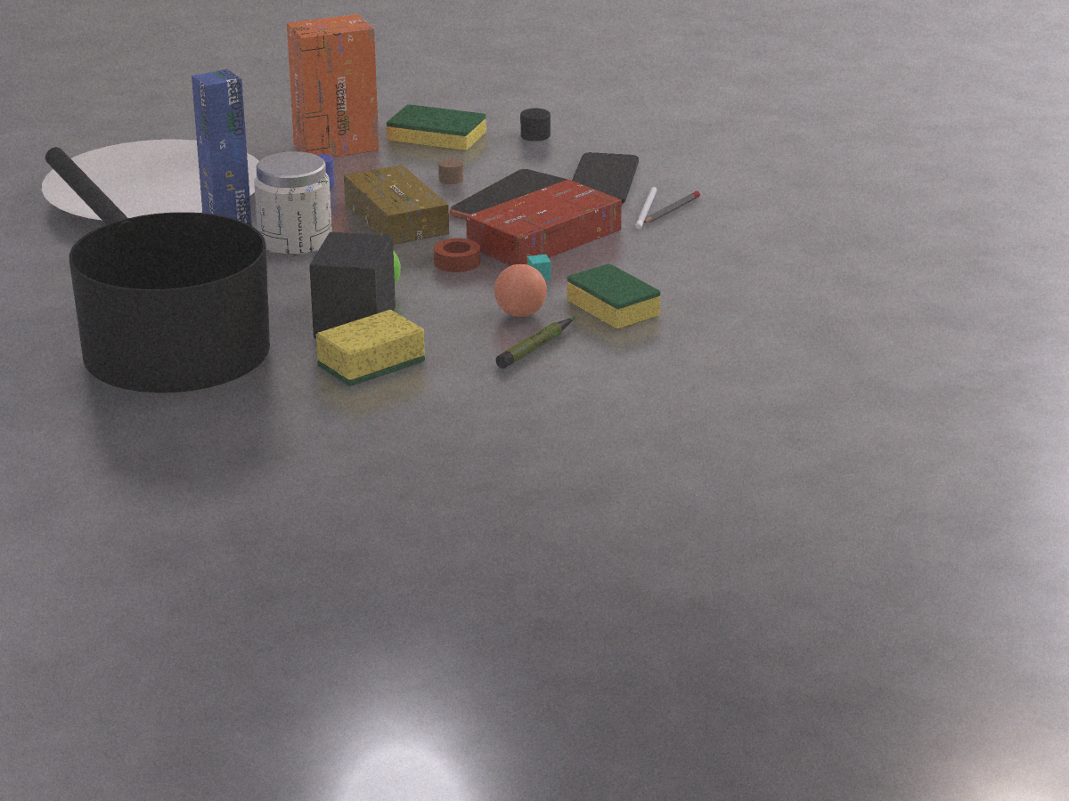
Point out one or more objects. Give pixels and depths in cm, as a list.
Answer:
- cylinder (451, 171): 275.3 cm
- pencil (673, 206): 267.8 cm

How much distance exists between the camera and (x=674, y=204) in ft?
8.80

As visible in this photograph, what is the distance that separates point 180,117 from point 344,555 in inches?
45.43

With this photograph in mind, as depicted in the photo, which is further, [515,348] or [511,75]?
[511,75]

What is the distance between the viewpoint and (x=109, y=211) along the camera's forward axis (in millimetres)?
2387

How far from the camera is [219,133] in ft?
8.27

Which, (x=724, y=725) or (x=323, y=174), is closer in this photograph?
(x=724, y=725)

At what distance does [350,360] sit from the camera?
2.27 meters

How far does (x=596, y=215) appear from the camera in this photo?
2.59m

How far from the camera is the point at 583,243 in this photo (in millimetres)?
2593

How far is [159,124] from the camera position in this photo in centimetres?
295.4

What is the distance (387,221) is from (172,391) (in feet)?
1.38

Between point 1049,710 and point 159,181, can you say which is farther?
point 159,181

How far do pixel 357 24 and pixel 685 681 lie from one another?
1257mm

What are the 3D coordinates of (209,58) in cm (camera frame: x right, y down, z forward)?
(-46.1, -48.6, 318.8)

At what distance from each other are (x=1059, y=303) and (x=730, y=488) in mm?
561

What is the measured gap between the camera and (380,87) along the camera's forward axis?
307.5 centimetres

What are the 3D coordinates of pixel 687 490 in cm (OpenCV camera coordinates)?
(14.2, 8.4, 208.7)
